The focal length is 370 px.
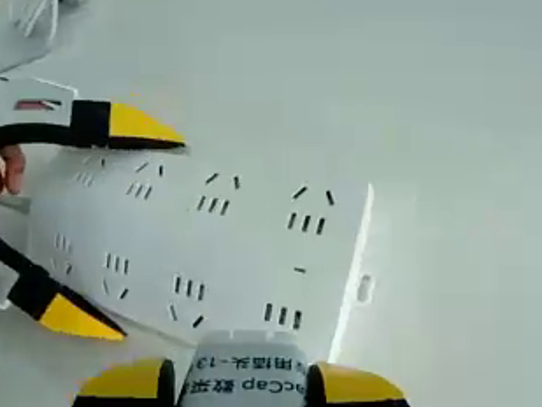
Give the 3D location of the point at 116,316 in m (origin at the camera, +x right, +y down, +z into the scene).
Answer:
(-0.091, 0.068, 0.200)

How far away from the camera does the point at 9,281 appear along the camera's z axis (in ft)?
0.499

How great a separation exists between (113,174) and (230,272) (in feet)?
0.301

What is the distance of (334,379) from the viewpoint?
0.095 m

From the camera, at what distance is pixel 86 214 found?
0.193 metres

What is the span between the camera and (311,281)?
151 millimetres

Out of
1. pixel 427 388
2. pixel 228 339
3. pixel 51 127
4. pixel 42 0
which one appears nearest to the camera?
pixel 228 339

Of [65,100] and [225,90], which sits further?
[225,90]

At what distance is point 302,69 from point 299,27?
0.119ft

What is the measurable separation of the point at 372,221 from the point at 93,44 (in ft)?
0.918

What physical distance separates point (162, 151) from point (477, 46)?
0.659 ft

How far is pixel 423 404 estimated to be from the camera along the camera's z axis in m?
0.146

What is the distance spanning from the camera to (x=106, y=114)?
185mm

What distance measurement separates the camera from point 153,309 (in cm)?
17.1

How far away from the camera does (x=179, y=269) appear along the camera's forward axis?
0.169m

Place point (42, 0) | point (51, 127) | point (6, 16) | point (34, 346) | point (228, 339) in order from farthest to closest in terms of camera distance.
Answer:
1. point (6, 16)
2. point (42, 0)
3. point (34, 346)
4. point (51, 127)
5. point (228, 339)

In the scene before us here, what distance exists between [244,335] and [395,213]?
0.102 meters

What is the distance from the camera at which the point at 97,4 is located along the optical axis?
0.308 meters

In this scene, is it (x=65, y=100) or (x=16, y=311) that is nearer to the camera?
(x=65, y=100)

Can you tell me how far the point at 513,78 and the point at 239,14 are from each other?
0.189 m

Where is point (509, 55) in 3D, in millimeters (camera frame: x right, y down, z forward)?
(148, -90, 179)

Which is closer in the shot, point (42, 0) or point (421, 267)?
point (421, 267)

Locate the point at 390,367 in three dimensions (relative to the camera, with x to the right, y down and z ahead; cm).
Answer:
(5.7, 7.6, 15.6)
